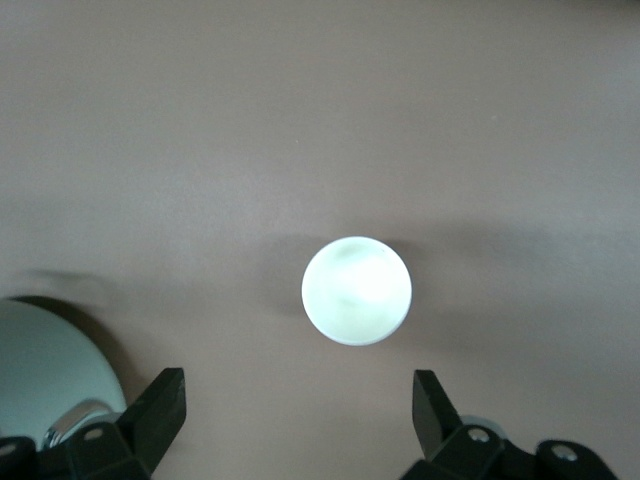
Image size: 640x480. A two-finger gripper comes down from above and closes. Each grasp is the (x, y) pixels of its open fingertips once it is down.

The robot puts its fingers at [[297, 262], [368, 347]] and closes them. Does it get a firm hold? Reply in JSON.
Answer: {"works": true}

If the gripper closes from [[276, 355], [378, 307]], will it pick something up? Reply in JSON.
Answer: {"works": false, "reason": "slips"}

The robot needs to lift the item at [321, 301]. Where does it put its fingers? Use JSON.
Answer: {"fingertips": [[298, 295], [401, 247]]}

